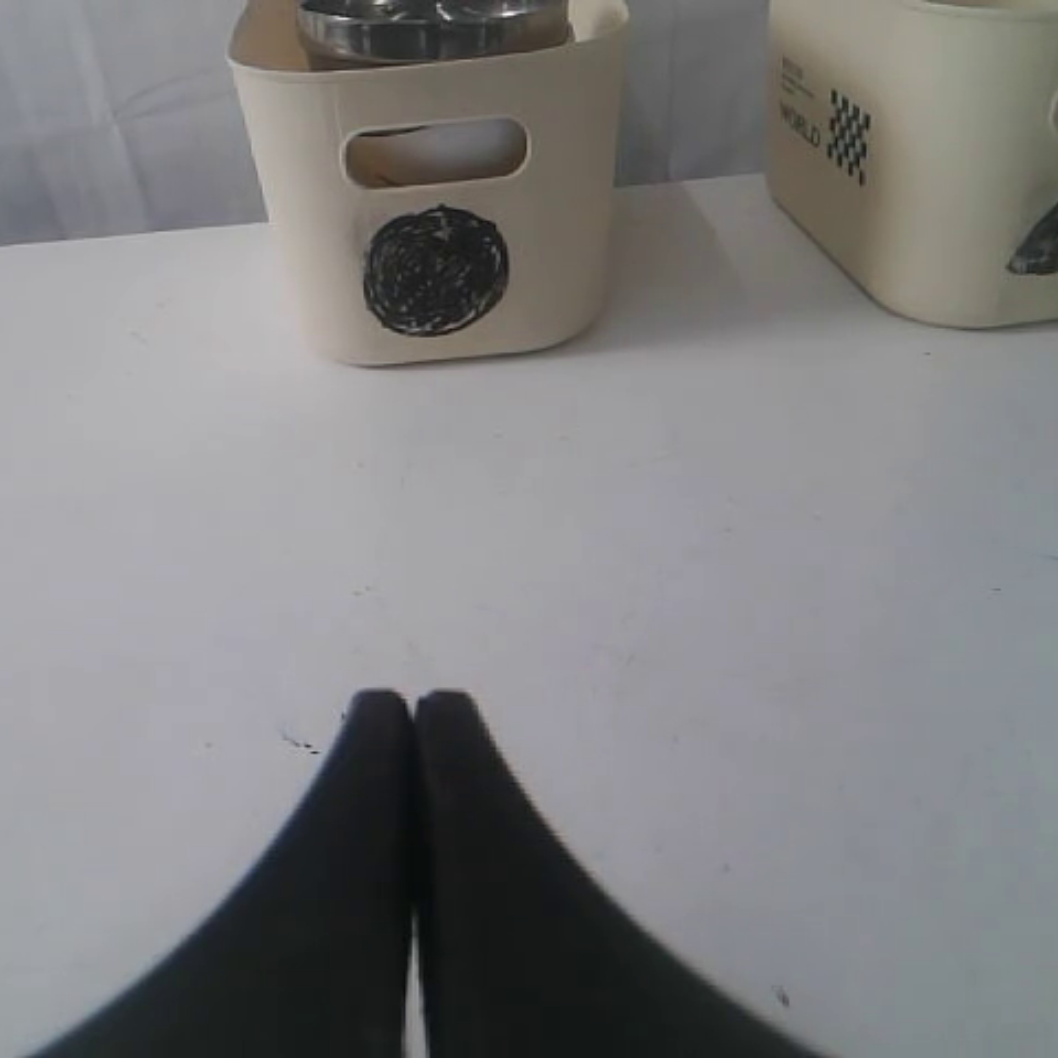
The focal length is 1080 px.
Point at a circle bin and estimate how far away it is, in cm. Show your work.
Position in the image: (437, 192)
Opposite edges: (261, 182), (611, 182)
Span in the image = 611 − 261 = 350 px
Physical span ≈ 15.5 cm
Depth = focal length × physical span / span in the image = 1080 × 15.5 / 350 = 47.8 cm
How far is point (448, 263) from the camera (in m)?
0.489
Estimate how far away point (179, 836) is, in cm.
31.0
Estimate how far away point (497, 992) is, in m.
0.065
